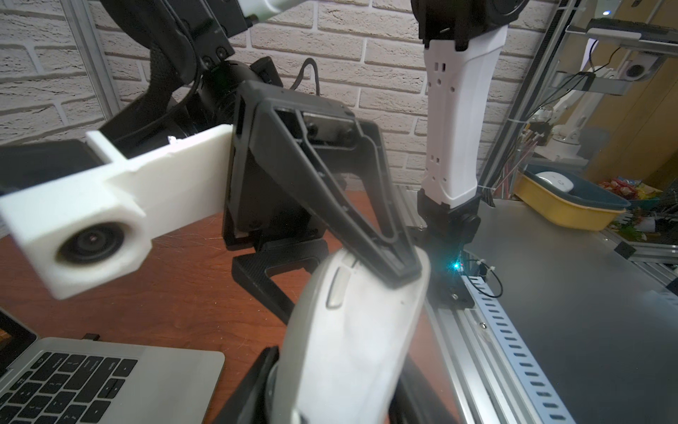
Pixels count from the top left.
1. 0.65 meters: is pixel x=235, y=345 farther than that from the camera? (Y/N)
N.
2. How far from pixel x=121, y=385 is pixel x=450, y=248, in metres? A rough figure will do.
0.46 meters.
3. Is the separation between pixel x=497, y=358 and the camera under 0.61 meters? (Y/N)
Y.
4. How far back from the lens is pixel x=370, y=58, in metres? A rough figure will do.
0.54 meters.
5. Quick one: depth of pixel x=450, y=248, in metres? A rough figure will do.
0.40 meters.
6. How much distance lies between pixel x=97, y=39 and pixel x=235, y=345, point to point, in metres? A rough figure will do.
0.70 meters.
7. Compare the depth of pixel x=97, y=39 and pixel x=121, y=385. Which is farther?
Pixel x=97, y=39.
